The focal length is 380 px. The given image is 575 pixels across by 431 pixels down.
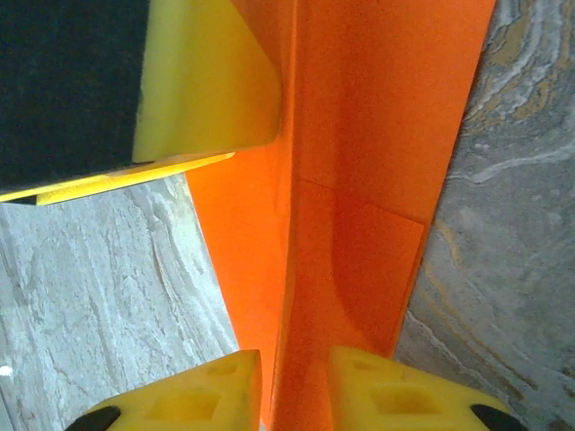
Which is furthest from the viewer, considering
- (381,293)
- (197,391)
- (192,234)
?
(192,234)

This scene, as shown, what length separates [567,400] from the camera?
2.78 inches

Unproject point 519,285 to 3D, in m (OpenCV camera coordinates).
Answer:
(0.047, 0.014, 0.075)

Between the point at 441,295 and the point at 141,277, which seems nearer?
the point at 441,295

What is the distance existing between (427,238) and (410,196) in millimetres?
10

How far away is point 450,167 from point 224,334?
8.8 centimetres

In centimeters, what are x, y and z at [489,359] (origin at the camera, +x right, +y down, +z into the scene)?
(4.3, 3.0, 7.9)

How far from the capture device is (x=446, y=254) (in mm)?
84

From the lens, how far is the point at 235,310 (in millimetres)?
123

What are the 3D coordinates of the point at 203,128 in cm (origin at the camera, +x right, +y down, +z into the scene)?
(-1.4, -1.5, 6.4)

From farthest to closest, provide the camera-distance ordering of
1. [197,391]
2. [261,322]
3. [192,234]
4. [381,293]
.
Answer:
[192,234] > [261,322] > [381,293] > [197,391]

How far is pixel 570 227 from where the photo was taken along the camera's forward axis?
7.0 cm

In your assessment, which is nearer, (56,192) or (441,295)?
(441,295)

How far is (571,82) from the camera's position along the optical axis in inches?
2.77

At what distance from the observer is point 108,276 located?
0.563 feet

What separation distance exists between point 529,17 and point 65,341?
23.2 centimetres

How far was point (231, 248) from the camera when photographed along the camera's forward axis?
123mm

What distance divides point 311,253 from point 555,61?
0.067 metres

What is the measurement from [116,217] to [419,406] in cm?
14.3

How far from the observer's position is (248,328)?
118 millimetres

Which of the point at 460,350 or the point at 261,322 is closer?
the point at 460,350

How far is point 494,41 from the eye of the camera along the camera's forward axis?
3.07 inches

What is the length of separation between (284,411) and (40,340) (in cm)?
18.2
